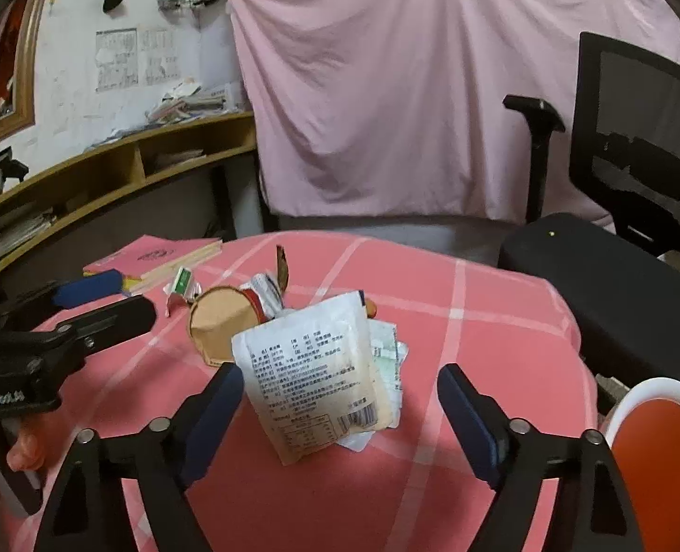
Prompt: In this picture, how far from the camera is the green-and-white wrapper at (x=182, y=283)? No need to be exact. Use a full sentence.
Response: The range from the camera to the green-and-white wrapper at (x=182, y=283) is 221 mm.

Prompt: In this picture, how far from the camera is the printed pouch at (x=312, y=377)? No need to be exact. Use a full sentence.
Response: The range from the camera to the printed pouch at (x=312, y=377) is 117 mm.

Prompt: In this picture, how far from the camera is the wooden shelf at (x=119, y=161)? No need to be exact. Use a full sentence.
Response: The range from the camera to the wooden shelf at (x=119, y=161) is 610 mm.

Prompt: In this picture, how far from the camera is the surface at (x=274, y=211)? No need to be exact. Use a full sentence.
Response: The range from the camera to the surface at (x=274, y=211) is 1102 mm.

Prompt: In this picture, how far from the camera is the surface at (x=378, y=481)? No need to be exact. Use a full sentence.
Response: The range from the camera to the surface at (x=378, y=481) is 107 mm.

